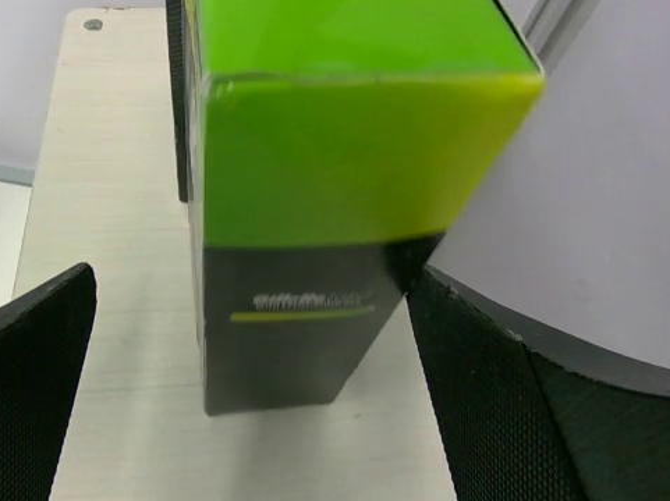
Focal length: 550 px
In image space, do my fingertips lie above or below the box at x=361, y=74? Below.
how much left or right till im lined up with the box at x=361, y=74 17 mm right.
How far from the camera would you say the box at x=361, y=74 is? 79 mm.
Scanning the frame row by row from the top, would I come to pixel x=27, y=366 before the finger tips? No.
